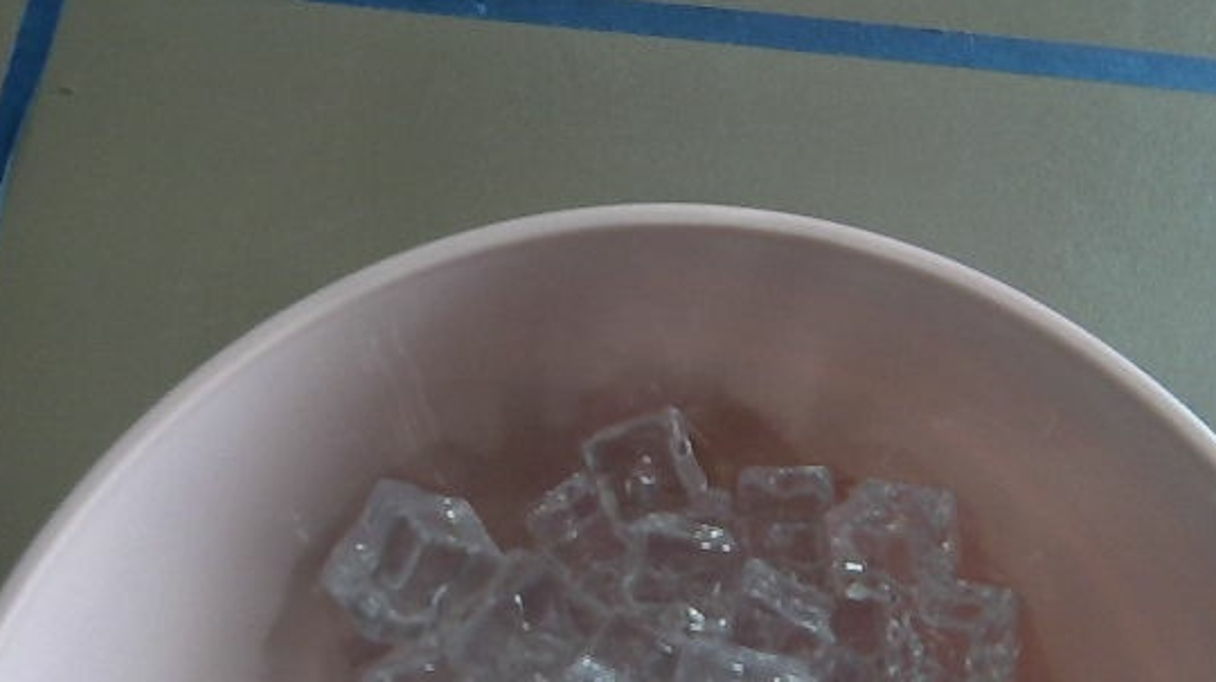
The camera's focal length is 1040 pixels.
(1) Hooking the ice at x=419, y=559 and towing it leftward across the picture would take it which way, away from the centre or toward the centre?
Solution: away from the centre
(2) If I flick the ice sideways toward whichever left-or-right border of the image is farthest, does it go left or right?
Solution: right
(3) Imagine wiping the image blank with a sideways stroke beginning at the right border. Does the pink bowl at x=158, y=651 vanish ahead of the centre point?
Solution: no
